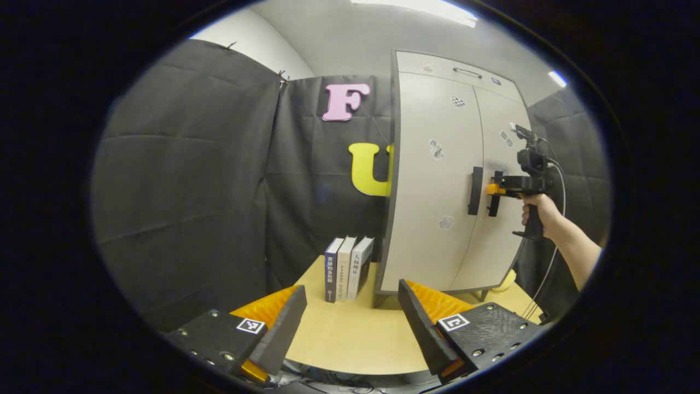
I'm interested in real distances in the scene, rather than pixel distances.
- the spot at x=381, y=301 ↔ the spot at x=412, y=277 distance: 231 mm
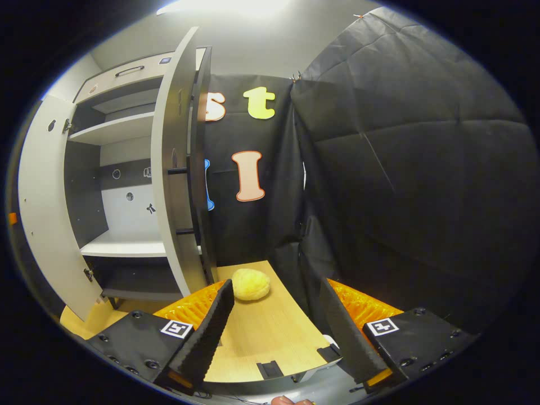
- the spot at x=279, y=246 ↔ the spot at x=305, y=279 distance: 306 mm
